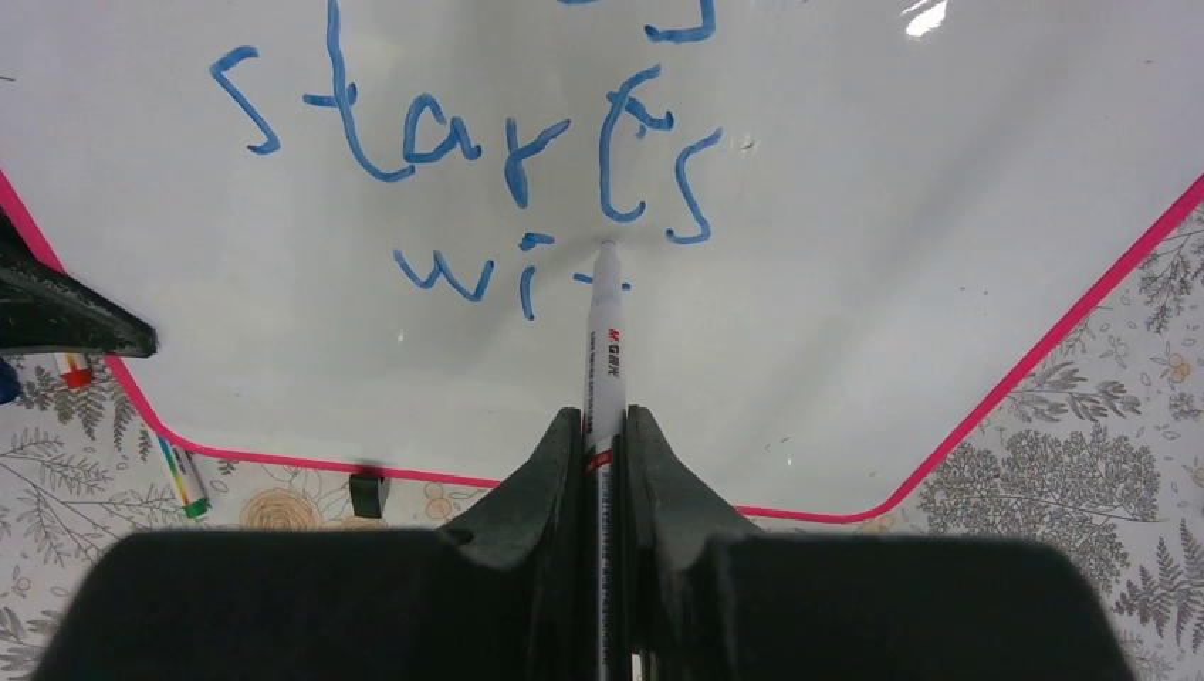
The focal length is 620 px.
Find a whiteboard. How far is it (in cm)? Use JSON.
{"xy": [896, 163], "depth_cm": 17.1}
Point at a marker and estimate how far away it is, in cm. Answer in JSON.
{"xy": [178, 460], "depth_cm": 29.8}
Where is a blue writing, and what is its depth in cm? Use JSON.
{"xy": [240, 53], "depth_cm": 15.2}
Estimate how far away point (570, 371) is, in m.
0.24
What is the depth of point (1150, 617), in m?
0.37
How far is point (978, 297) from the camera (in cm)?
20.5
